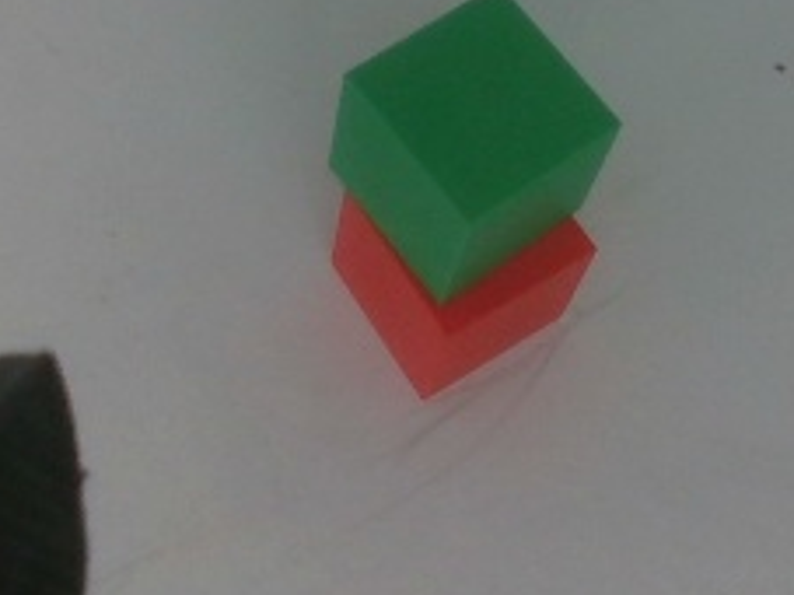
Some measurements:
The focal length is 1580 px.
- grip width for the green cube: 6.7cm
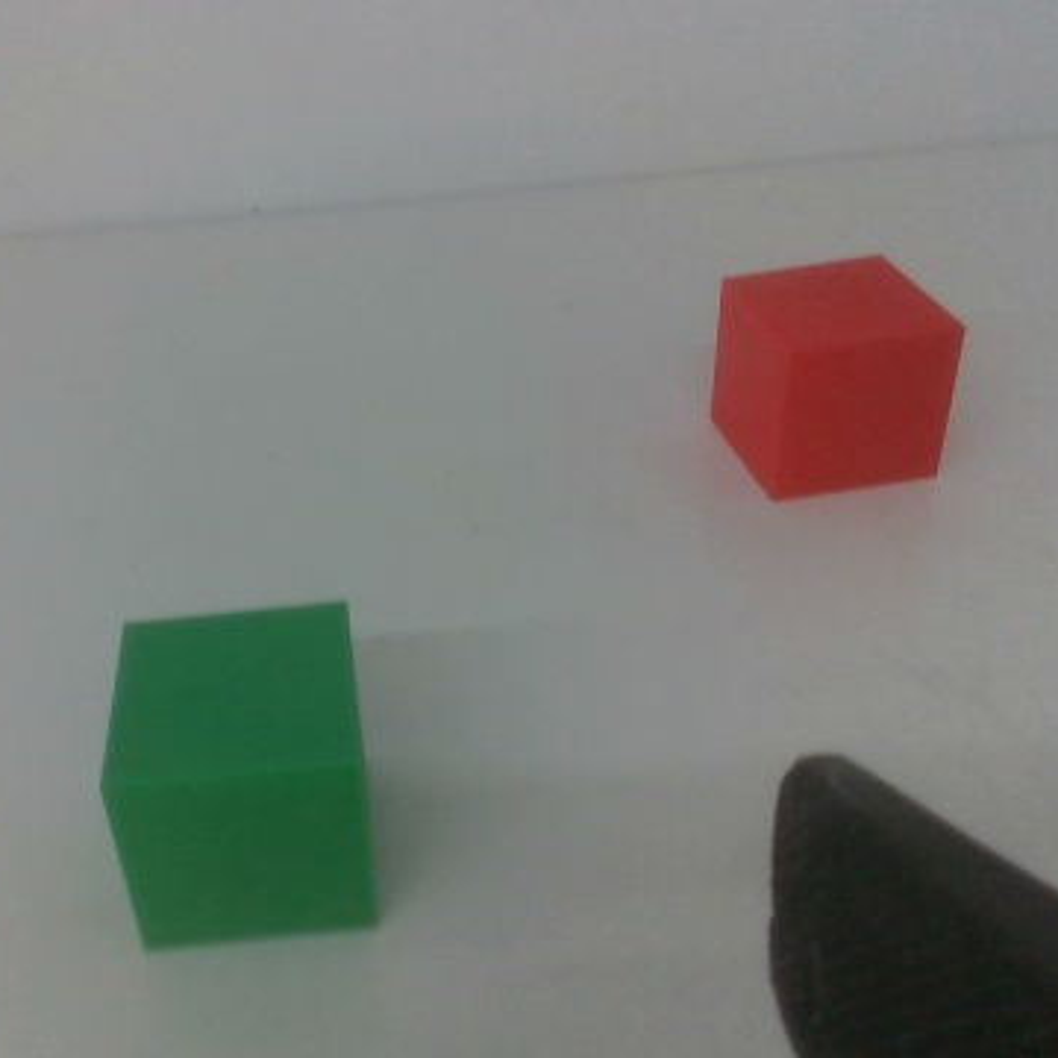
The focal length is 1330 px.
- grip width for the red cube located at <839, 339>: 7.3cm
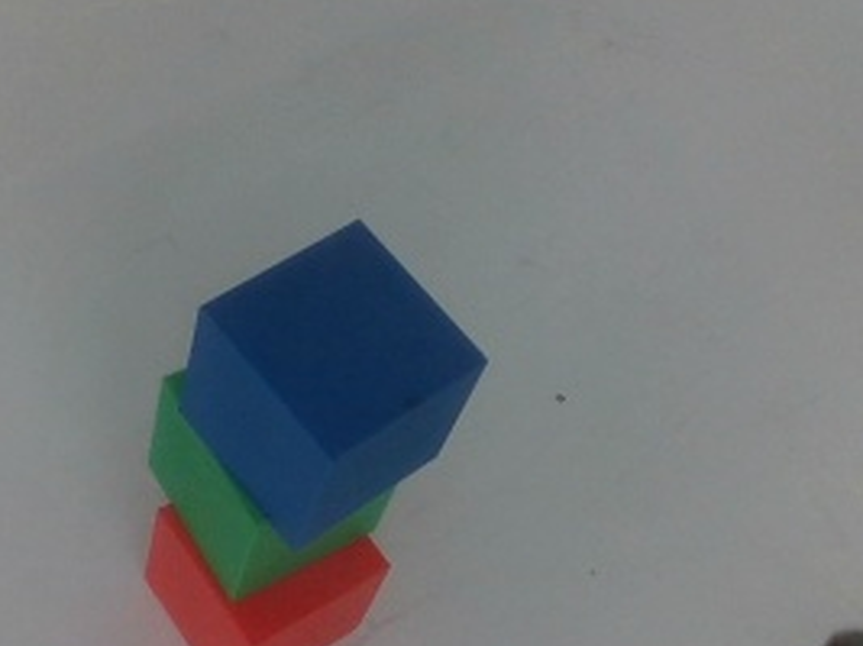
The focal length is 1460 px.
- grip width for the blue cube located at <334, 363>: 6.6cm
